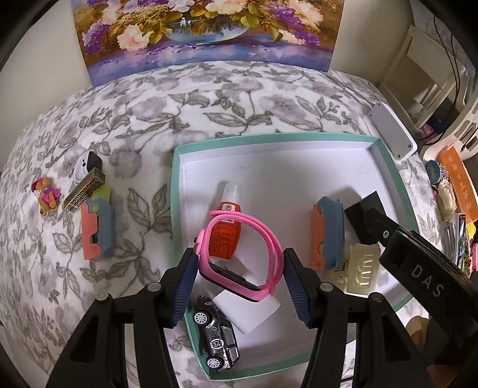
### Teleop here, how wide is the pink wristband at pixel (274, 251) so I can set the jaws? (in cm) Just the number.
6.0

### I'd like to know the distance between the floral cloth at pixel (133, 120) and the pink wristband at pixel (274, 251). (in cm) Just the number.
27.5

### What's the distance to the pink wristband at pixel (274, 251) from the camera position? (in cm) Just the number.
11.5

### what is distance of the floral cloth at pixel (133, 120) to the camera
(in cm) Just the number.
23.2

